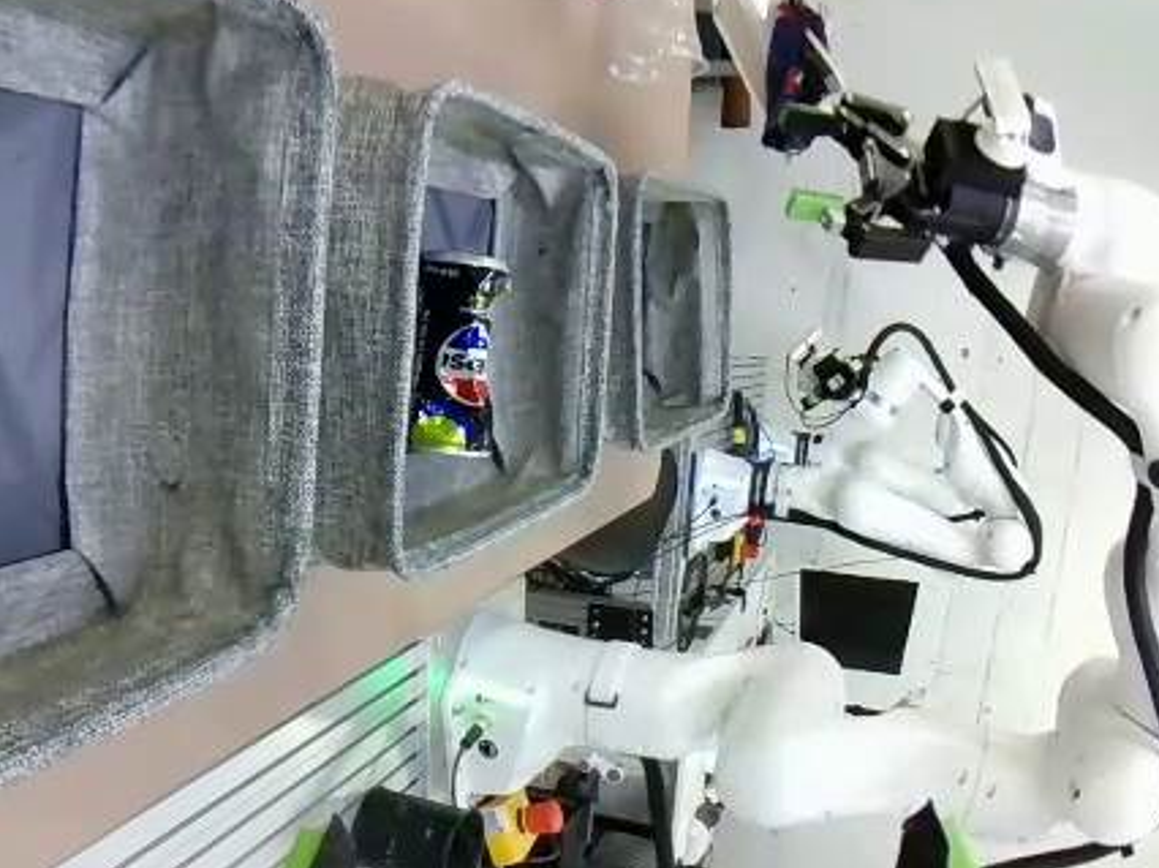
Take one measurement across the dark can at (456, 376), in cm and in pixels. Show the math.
Actual size ~ 10.9 cm
Edge pixels: (452, 452), (465, 254)
Size in the image = sqrt((465 - 452)**2 + (452 - 254)**2) = 198 px
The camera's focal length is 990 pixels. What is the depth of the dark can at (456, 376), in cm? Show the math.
Depth = focal length * actual size / size in the image = 990 * 10.9 / 198 = 54.5 cm
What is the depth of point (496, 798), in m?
1.08
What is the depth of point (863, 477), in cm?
218.8
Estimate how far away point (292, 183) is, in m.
0.30
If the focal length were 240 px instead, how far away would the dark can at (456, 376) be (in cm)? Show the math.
Depth = focal length * actual size / size in the image = 240 * 10.9 / 198 = 13.2 cm
